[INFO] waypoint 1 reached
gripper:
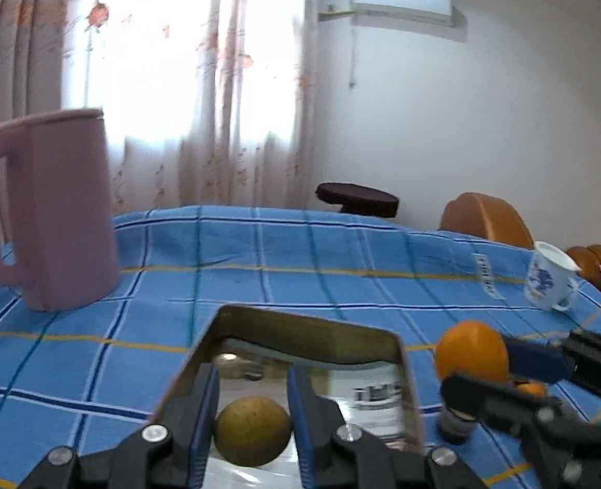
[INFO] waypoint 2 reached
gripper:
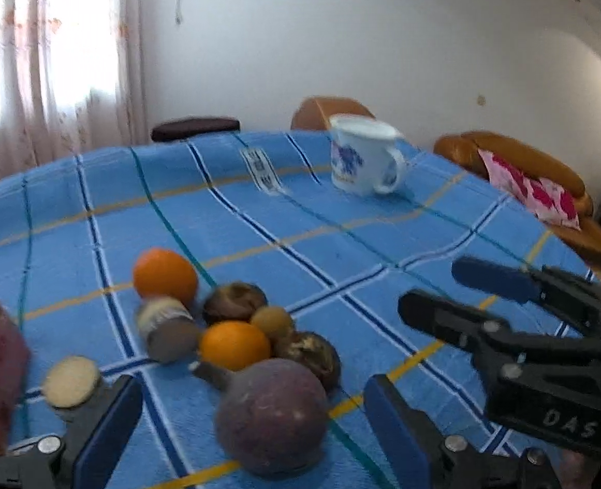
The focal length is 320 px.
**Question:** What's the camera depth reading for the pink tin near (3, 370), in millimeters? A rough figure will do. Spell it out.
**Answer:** One hundred seven millimetres.

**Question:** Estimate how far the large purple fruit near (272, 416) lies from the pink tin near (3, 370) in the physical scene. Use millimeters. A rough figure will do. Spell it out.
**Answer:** One hundred fifty-seven millimetres.

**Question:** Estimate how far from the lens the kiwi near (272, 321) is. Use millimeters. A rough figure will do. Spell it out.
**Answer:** One hundred seventy-three millimetres.

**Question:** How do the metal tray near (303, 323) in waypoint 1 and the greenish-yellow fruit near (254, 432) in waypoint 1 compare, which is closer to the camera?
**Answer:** The greenish-yellow fruit.

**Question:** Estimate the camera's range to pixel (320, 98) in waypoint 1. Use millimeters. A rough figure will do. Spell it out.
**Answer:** Two thousand four hundred eighty-four millimetres.

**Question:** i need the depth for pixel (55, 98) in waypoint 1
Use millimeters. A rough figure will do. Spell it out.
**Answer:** Six hundred thirty-five millimetres.

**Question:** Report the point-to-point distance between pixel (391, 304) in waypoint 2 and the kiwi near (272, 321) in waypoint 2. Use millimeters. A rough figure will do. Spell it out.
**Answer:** One hundred millimetres.

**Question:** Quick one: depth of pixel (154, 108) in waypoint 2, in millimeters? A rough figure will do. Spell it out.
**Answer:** Two thousand one hundred fifty-eight millimetres.

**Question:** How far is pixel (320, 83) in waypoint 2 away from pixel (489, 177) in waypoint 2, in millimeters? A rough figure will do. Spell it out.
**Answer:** One thousand four hundred forty-three millimetres.

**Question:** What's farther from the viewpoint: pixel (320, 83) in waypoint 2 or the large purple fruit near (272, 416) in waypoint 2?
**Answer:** Pixel (320, 83) in waypoint 2.

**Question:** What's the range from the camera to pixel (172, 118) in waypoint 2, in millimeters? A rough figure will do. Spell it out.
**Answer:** Two thousand two hundred thirty-two millimetres.

